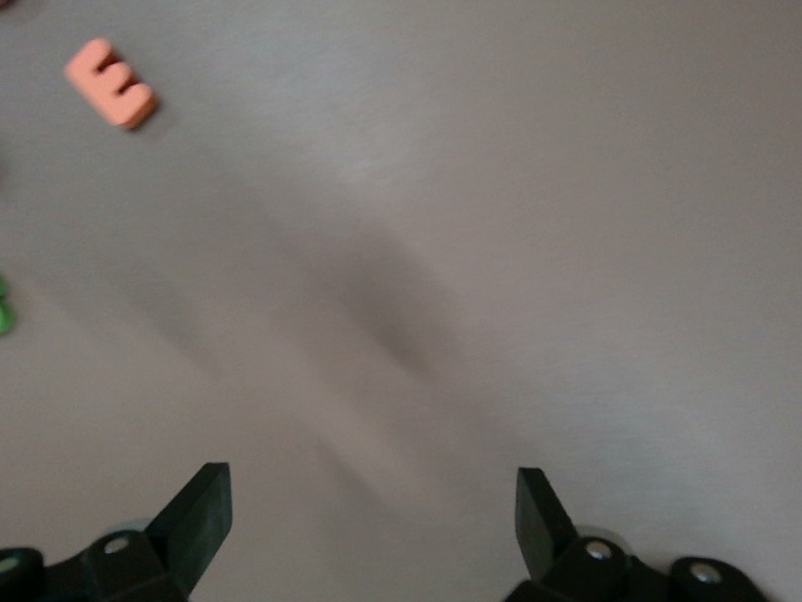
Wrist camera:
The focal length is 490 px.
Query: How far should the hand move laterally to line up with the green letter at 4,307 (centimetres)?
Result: Left 17.0 cm
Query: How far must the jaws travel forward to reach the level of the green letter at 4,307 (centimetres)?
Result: ~5.8 cm
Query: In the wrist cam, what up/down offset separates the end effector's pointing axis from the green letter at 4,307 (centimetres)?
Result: Up 5.7 cm
